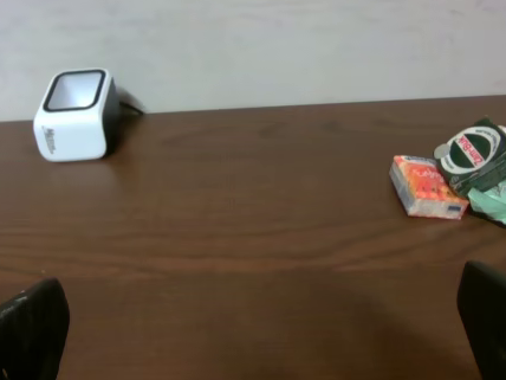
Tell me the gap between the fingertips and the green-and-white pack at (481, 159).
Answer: approximately 32.4 cm
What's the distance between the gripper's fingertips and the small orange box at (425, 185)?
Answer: approximately 31.4 cm
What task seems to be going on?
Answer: The gripper seems to be open over the table, perhaps about to pick up or move one of the items, though it isn't holding anything in view.
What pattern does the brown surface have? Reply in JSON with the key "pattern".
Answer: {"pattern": "wood grain"}
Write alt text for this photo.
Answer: A gripper's dark fingers frame a brown wooden surface with a white device at the back left and small colourful packages on the right.
